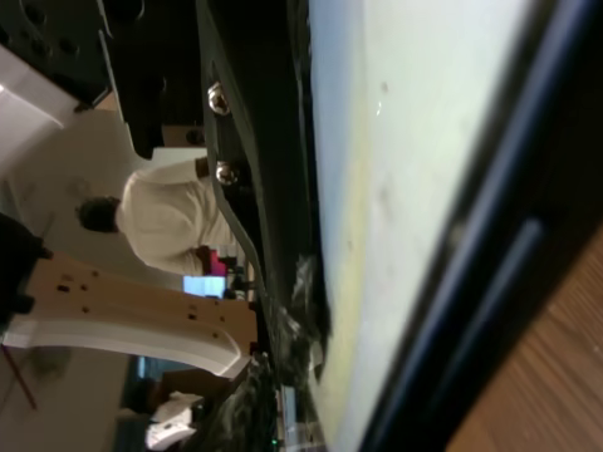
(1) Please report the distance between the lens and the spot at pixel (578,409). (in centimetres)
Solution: 20.4 centimetres
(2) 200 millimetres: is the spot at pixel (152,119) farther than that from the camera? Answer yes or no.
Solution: No
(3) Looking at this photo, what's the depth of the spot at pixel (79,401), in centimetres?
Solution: 281.4 centimetres
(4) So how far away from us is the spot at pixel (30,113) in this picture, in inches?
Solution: 7.3 inches
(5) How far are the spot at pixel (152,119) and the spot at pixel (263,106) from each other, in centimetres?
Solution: 7.0 centimetres
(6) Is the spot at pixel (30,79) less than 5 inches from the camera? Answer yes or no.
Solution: No
